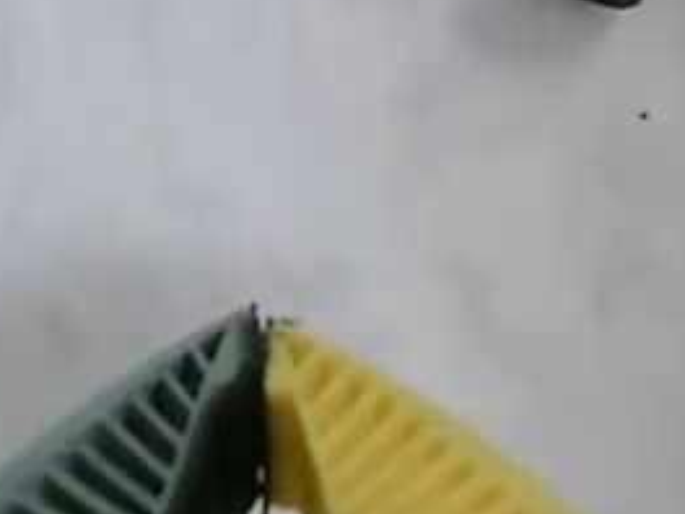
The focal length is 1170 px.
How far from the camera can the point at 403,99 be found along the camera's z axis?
0.151m

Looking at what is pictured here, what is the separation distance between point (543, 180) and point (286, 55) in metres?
0.037

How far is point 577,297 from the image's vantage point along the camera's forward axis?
148mm

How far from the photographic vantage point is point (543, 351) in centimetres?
14.7

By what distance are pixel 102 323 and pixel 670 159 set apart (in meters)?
0.075

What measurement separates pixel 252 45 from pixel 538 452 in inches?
2.48

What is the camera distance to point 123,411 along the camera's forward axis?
4.48 inches

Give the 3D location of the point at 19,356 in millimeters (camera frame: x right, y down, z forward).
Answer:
(-40, 12, 149)

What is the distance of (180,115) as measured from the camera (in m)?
0.152

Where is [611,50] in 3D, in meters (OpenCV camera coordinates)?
(0.035, -0.027, 0.151)

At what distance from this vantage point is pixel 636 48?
15.1 cm

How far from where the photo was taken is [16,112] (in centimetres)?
15.2

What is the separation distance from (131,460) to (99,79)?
0.062m

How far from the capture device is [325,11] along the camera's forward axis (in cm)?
15.3

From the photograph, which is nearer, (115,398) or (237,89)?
(115,398)

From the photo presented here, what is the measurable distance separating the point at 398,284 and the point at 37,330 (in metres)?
0.046

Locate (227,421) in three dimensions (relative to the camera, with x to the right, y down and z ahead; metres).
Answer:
(-0.011, 0.016, 0.116)

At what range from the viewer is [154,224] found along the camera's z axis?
15.0 centimetres
